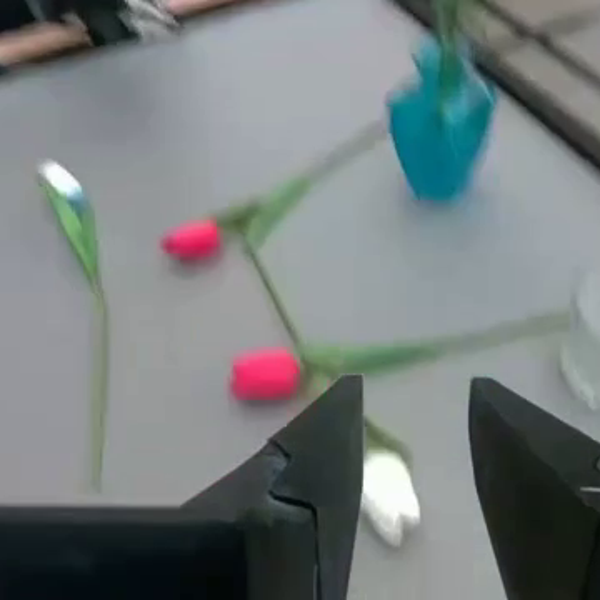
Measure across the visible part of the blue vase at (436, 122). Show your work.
Real span ≈ 12.2 cm
Edges: (412, 189), (462, 53)
Span in pixels = √((462 − 412)² + (189 − 53)²) = 145 px
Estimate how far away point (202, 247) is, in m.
0.447
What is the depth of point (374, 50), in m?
0.648
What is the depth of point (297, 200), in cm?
50.0
